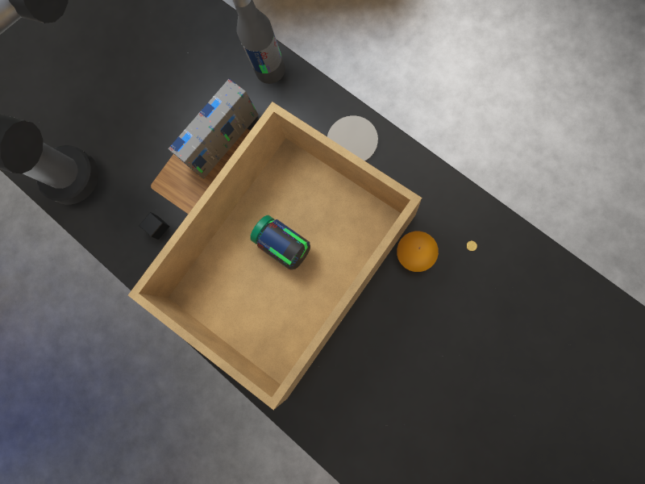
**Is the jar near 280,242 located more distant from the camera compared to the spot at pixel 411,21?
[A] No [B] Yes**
[A] No

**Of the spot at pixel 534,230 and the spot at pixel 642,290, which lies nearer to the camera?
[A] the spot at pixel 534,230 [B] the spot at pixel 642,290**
[A] the spot at pixel 534,230

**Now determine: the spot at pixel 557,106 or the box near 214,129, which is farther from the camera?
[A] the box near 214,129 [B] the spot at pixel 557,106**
[B] the spot at pixel 557,106

